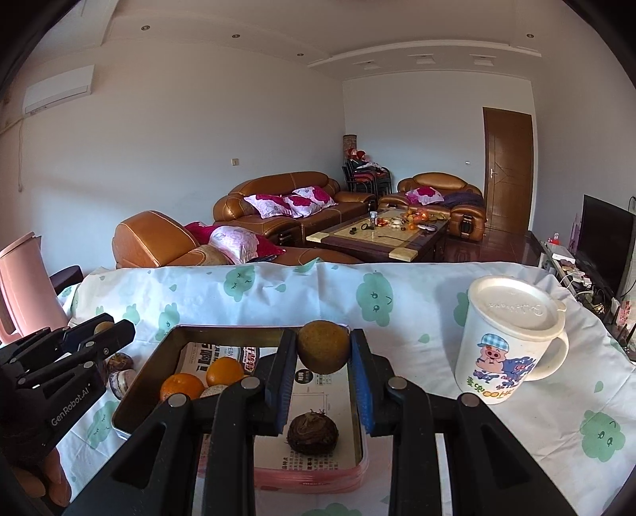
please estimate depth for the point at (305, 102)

approx. 3230 mm

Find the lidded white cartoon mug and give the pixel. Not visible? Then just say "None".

(509, 337)

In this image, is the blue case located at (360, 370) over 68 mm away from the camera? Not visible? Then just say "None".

None

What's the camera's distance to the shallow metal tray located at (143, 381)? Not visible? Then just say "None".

approx. 172 mm

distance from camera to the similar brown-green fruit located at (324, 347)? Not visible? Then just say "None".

approx. 109 mm

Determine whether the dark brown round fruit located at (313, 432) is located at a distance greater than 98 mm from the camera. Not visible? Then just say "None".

yes

